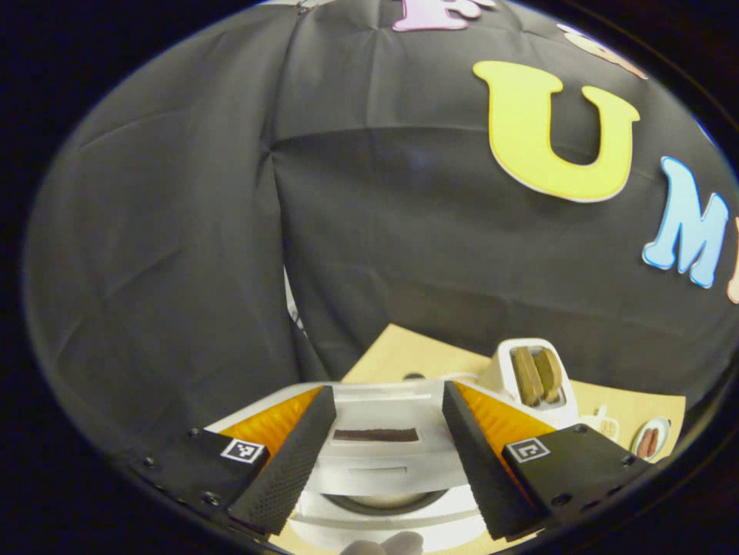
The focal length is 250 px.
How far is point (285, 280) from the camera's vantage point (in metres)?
0.661

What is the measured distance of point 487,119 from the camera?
25.6 cm

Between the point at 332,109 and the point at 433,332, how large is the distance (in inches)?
22.30

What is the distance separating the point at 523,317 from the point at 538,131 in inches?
14.82

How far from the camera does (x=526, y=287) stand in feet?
1.217

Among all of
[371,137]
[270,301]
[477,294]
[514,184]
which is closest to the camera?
[514,184]

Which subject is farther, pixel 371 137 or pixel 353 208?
pixel 353 208

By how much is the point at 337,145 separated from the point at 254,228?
11.32 inches

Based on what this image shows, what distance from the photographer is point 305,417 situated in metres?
0.101

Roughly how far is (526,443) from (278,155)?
0.595 m

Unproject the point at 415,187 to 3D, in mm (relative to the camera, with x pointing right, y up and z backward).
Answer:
(72, 167, -372)

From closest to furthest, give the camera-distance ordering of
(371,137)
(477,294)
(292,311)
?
(371,137) < (477,294) < (292,311)

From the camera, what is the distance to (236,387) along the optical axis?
585mm

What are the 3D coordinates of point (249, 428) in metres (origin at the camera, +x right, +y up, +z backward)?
(-0.055, -0.075, -0.079)

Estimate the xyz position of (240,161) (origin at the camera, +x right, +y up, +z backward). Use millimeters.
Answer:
(-287, 285, -429)

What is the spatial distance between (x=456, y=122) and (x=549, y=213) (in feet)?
0.695

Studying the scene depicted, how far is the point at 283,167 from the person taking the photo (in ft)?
1.501

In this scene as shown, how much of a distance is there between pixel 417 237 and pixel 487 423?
37.2 centimetres

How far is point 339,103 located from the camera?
33.8 cm

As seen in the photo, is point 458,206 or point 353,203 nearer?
point 458,206

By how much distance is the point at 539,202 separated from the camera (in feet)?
0.944

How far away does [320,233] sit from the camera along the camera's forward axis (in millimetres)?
511
